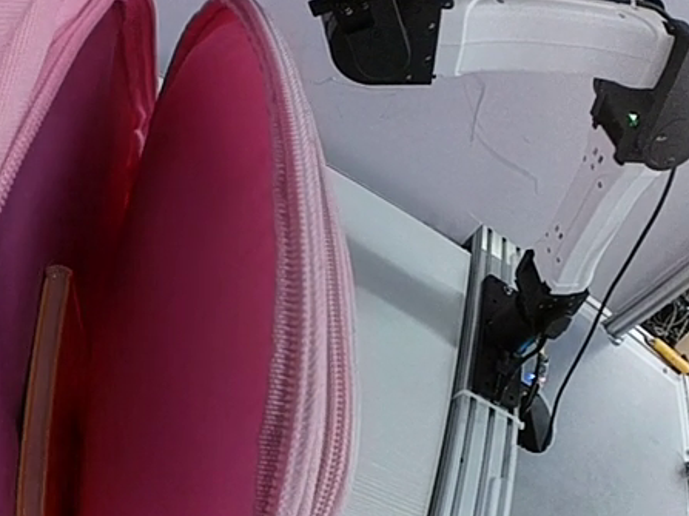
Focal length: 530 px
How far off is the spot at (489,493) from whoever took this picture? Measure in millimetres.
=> around 519 mm
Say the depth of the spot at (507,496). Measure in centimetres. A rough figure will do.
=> around 53 cm
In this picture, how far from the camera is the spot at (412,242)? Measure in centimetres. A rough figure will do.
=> around 73 cm
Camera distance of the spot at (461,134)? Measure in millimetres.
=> around 705 mm
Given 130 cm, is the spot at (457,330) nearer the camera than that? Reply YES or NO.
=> YES
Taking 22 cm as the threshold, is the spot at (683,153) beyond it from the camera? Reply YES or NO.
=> YES
